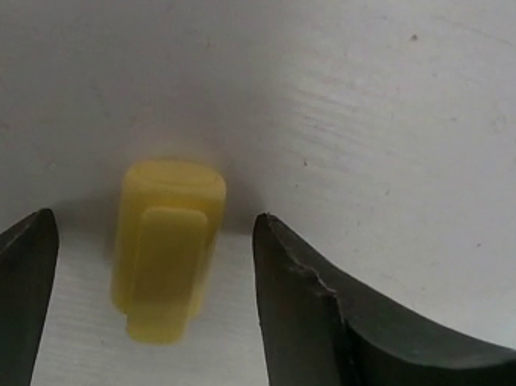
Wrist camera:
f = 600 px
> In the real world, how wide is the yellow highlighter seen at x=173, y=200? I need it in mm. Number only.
22
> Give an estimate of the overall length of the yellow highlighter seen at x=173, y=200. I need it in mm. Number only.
46
